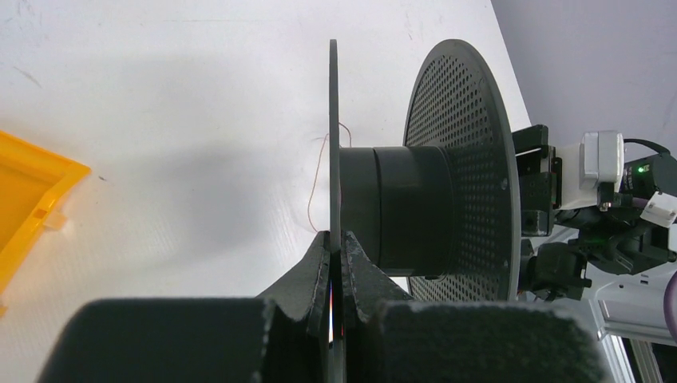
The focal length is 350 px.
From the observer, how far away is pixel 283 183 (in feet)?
1.495

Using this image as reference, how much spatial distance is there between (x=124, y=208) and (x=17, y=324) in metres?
0.131

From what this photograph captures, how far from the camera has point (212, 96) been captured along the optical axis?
0.427 meters

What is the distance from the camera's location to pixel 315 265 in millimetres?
100

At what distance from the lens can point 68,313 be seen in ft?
1.070

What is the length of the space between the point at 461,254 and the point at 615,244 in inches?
12.44

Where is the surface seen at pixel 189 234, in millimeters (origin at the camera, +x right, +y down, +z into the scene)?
(-173, 45, 389)

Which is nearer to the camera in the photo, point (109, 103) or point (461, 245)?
point (461, 245)

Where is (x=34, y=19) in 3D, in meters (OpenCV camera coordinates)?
(-0.314, -0.179, 0.349)

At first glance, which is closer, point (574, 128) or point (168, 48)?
point (168, 48)

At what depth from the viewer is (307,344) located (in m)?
0.051

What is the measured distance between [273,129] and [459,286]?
353 millimetres

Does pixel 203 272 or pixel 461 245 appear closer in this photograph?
pixel 461 245

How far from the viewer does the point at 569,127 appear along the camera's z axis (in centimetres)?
74.9

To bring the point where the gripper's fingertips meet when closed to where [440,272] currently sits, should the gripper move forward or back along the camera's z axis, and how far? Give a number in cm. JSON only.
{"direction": "forward", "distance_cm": 3.7}

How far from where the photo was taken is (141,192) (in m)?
0.372

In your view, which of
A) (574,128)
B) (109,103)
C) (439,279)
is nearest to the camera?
(439,279)

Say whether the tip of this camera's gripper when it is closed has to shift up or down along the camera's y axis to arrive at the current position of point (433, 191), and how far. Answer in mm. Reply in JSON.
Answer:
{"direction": "up", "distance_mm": 20}

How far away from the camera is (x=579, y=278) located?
20.38 inches

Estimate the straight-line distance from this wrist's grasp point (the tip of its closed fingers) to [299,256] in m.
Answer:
0.314

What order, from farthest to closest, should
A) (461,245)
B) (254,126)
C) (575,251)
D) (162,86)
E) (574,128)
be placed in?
(574,128)
(575,251)
(254,126)
(162,86)
(461,245)

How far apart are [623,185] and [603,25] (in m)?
0.496

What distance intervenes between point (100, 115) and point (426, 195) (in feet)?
1.192

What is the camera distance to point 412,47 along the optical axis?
619 millimetres

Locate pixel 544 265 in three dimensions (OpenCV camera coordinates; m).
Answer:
(0.334, 0.117, 0.570)

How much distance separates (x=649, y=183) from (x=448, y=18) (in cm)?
50.7

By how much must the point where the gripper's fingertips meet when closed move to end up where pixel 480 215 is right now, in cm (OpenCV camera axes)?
(6.1, -0.9, 0.2)
